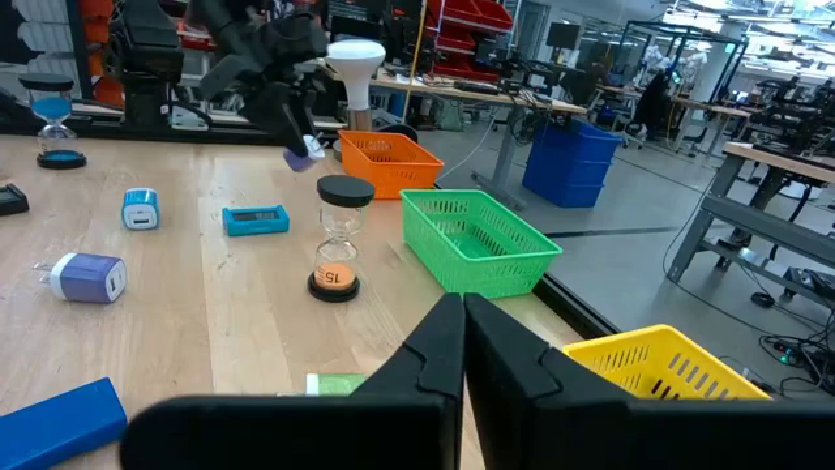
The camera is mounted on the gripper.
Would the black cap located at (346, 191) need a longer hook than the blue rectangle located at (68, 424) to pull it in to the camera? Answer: Yes.
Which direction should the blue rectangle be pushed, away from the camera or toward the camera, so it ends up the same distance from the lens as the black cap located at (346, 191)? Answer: Away from the camera.
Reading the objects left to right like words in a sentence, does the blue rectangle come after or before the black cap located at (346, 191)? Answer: Before.
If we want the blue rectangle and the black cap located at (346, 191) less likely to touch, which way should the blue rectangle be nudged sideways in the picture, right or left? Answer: Left.
